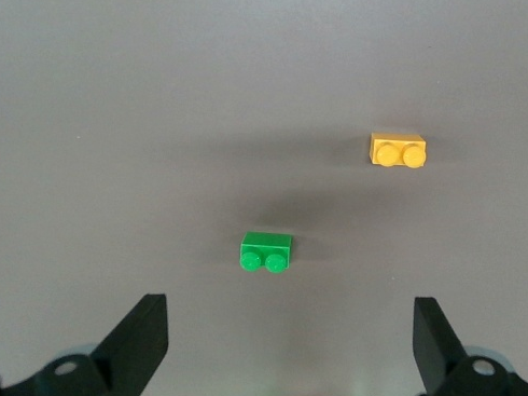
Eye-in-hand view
<question>Is the direct distance between the green two-stud brick at 264,249 and the gripper's fingertips over 66 centimeters? Yes or no?</question>
<answer>No</answer>
<question>Hey, is the yellow block at 391,148 more than 25 centimeters away from the gripper's fingertips if you measure in a straight line? Yes or no?</question>
<answer>Yes</answer>
